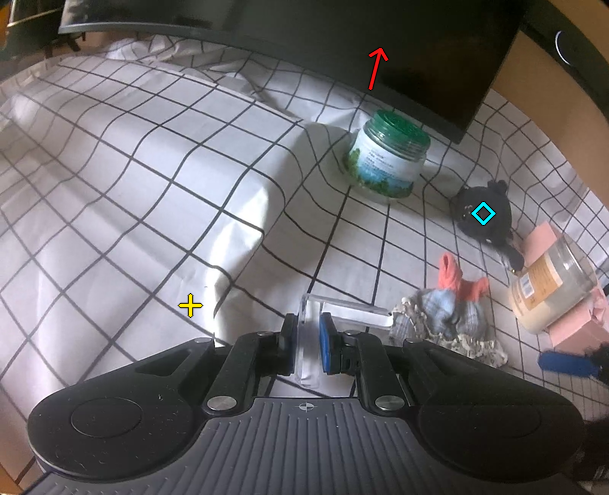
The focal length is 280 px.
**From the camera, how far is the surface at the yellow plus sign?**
0.155 m

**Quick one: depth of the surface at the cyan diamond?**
0.280 m

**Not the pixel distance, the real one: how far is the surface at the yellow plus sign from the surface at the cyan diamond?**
0.310 m

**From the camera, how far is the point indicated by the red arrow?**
0.238 m

